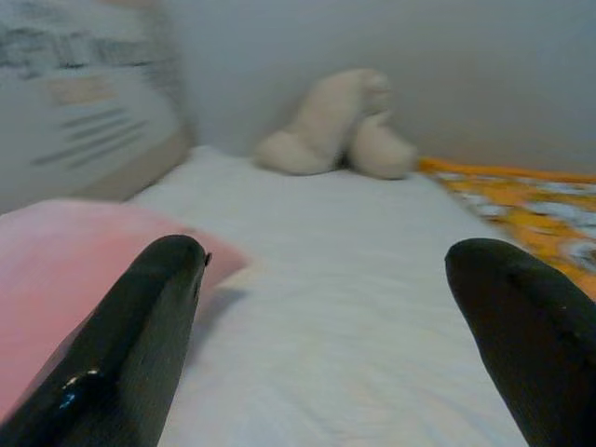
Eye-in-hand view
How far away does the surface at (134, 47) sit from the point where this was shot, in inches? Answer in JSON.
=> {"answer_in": 34.5}
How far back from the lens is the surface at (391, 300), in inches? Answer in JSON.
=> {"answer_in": 21.6}
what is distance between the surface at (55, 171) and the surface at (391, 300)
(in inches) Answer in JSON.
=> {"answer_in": 21.0}
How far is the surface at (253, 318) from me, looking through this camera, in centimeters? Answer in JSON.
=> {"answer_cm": 47.6}
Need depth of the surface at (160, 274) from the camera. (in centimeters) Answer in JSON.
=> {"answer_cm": 7.7}
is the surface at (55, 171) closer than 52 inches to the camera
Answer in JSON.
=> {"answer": true}
